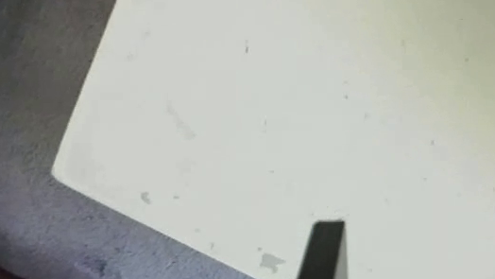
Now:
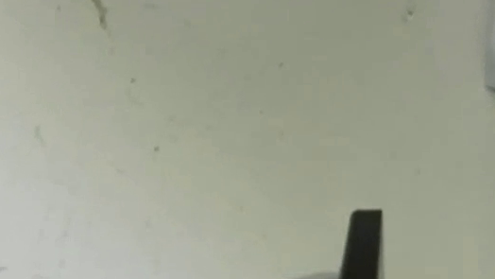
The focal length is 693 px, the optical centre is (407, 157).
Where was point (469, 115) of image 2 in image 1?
out of view
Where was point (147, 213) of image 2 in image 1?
[453, 95]
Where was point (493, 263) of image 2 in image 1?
out of view
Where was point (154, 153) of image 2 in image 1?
[464, 62]
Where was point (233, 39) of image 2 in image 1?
out of view
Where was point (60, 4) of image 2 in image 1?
out of view
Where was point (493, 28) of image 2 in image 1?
out of view
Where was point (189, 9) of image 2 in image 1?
out of view
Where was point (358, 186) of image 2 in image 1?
out of view
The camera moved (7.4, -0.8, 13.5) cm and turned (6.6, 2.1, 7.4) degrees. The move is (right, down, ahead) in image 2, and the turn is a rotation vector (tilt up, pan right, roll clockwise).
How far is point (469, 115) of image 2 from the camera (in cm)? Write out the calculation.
Match in image 1: out of view, so can't triangulate
Estimated depth ≈ 17.3 cm
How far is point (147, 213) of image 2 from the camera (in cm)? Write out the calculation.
Match in image 1: (453, 95)
Lens distortion: small
Without the rotation = (453, 95) rotated by (-6.6, -2.1, -7.4) degrees = (424, 171)
Parallax in x = 424 - 147 = 277 px
Pixels from centre = 424 - 407 = 17 px
Depth = (focal length × move right - pixels from centre × move ahead) / parallax = (693 × 7.4 - 17 × 13.5) / 277 = (5128.2 - 229.5) / 277 = 4898.7 / 277 = 17.7 cm
